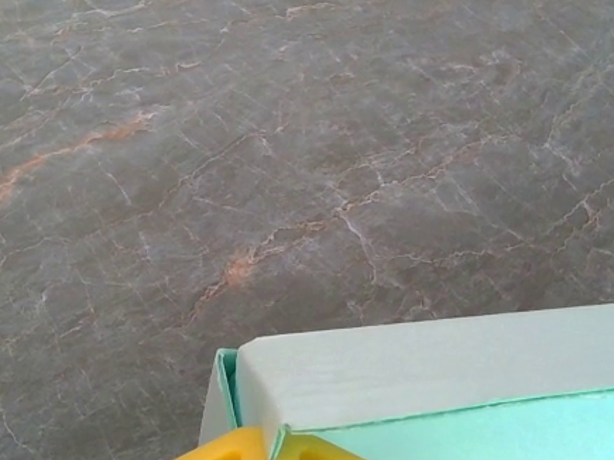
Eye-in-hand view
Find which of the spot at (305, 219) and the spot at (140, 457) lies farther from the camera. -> The spot at (305, 219).
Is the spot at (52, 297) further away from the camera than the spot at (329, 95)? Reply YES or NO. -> NO.
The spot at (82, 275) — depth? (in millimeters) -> 224 mm.
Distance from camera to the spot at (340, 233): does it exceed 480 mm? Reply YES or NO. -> NO.
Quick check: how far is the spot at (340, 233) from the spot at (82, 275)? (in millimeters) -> 119 mm.
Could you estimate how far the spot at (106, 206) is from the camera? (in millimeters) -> 248 mm.
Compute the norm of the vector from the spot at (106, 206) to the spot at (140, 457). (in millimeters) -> 115 mm.
